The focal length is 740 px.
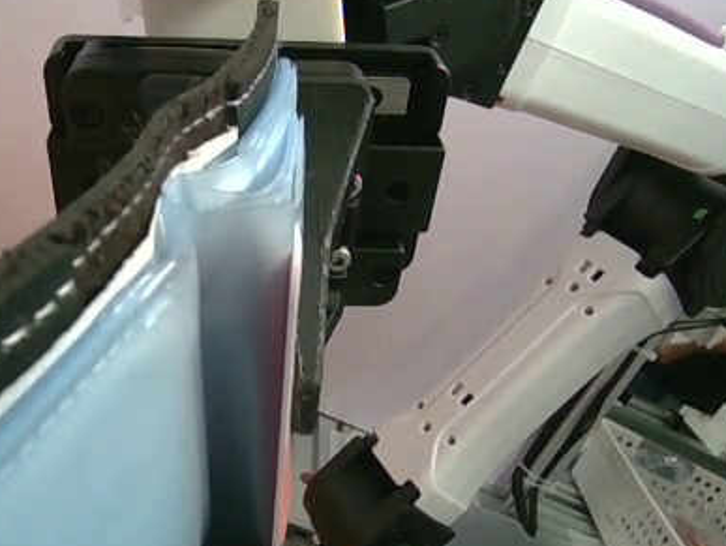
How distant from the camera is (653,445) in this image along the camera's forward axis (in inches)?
38.19

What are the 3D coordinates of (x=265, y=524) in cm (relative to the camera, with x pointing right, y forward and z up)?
(-1.2, 8.6, -3.0)

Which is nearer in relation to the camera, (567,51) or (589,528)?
(567,51)

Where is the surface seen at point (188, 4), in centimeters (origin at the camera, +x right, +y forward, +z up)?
(-4.2, 17.5, 6.4)

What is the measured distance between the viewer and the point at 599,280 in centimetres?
44.3

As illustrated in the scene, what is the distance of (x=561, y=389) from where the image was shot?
0.44 metres

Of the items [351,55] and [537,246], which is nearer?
[351,55]

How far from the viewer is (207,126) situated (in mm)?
81

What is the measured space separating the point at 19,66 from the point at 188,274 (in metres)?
0.68

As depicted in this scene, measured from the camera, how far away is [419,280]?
0.76 m

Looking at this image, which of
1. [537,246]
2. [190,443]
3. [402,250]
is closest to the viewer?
[190,443]

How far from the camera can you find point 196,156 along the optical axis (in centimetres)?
7.7

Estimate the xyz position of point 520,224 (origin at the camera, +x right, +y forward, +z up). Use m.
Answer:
(0.150, 0.743, 0.046)

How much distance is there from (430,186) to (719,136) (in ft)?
0.78

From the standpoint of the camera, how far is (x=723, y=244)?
1.345 ft

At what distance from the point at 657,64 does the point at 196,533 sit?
326mm

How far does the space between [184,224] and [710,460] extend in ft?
4.42

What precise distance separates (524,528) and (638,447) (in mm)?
259

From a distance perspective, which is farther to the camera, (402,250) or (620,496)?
(620,496)

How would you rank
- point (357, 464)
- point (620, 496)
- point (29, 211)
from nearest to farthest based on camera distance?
point (357, 464) → point (29, 211) → point (620, 496)

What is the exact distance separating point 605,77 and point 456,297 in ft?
1.47

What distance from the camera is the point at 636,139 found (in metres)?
0.37

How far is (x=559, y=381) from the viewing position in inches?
17.35
